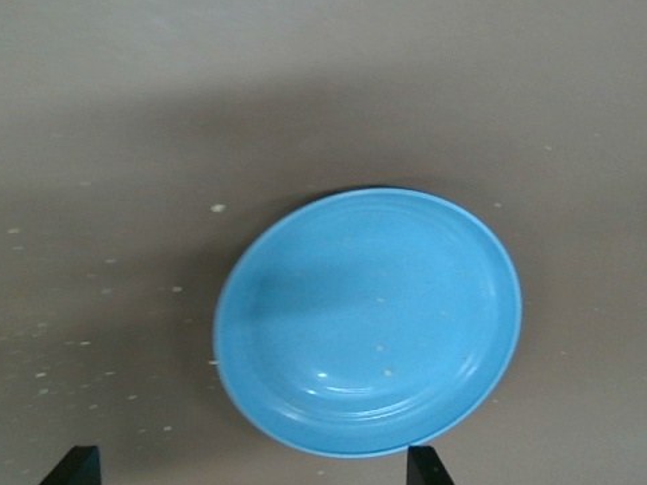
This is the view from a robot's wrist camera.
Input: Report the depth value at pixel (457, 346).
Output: The depth is 36.9 cm.
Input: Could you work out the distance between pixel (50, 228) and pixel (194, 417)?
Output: 16.8 cm or so.
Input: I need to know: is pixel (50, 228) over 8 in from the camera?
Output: Yes.
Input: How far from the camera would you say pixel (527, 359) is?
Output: 39.3 cm from the camera.
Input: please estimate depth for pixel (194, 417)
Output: Roughly 37.0 cm from the viewpoint.
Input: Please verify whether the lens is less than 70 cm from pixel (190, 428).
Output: Yes.
